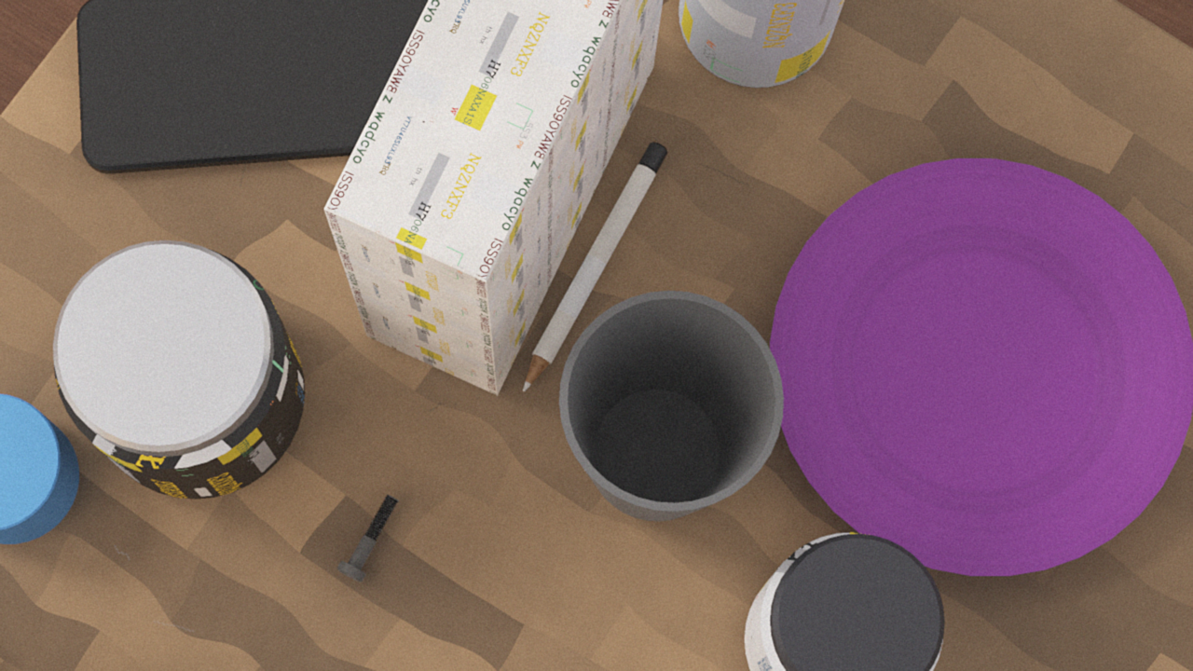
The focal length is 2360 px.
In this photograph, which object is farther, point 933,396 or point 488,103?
point 933,396

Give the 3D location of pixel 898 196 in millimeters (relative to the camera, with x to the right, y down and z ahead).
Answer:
(124, -57, 969)

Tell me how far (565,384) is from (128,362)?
0.160 metres

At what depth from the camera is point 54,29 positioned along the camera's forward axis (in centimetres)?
163.7

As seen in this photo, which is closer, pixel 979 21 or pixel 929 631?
pixel 929 631

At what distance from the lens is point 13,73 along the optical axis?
5.347 ft

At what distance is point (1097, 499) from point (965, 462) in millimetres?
54

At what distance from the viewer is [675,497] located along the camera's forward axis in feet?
3.125

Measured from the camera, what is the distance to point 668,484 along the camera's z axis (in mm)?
954

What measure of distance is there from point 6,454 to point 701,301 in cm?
27.9

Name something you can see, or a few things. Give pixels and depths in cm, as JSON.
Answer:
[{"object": "phone", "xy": [232, 78], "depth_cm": 98.2}, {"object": "cup", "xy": [670, 403], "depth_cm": 96.1}]

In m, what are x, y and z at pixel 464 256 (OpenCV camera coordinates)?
(-0.043, -0.026, 0.773)

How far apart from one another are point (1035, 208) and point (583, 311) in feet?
0.627

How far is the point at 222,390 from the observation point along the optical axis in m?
0.858

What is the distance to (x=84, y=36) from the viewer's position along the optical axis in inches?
38.76

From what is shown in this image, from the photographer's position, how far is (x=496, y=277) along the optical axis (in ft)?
2.596

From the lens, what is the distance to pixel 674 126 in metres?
0.990

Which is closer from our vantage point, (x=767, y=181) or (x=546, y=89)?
(x=546, y=89)
